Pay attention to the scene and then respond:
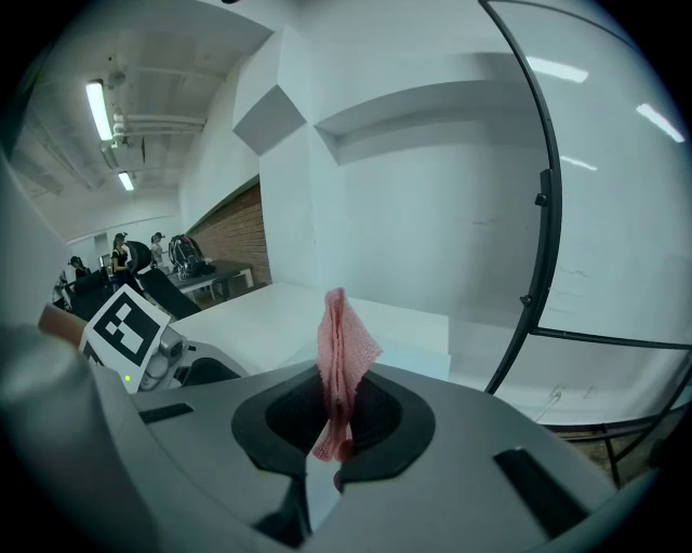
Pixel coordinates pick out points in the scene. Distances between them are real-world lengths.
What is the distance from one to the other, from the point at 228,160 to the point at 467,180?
1.721 metres

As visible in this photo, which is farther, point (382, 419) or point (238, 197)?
point (238, 197)

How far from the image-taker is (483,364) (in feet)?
1.786

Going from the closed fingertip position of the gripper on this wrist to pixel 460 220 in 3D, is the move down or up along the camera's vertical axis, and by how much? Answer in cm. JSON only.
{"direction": "up", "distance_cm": 25.9}

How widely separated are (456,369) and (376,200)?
0.869 m

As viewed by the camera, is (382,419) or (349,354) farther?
(349,354)

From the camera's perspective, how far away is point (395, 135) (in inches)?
20.36

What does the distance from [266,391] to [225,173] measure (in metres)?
1.812

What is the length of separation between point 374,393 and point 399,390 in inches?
0.54

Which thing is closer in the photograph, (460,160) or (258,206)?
(460,160)

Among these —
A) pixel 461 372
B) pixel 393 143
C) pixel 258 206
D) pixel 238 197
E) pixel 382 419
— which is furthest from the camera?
pixel 238 197

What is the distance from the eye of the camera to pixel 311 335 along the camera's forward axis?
40.9cm

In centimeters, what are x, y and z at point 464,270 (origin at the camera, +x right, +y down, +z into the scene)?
(45.0, -2.8, 53.0)

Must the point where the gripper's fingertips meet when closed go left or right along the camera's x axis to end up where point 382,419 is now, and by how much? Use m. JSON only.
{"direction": "right", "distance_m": 0.026}

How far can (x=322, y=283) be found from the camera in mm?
718

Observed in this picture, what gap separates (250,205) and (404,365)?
158.2cm

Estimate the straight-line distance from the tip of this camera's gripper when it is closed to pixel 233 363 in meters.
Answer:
0.183

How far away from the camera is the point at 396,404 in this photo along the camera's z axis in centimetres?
6.0

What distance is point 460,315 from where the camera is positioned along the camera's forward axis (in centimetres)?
57.4

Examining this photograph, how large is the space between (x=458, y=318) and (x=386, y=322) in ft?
1.150

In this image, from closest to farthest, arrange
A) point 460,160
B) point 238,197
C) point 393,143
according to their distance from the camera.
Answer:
point 460,160 → point 393,143 → point 238,197

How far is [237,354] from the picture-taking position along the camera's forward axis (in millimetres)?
326

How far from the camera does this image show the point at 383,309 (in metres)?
0.575

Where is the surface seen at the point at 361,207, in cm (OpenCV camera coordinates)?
(7.7, -31.4, 69.2)

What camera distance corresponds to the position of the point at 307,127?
20.51 inches

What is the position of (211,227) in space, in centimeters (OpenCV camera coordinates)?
(-203.4, -77.4, 202.1)

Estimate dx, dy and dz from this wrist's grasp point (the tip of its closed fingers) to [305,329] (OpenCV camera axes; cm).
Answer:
(-10.1, 9.2, 32.6)
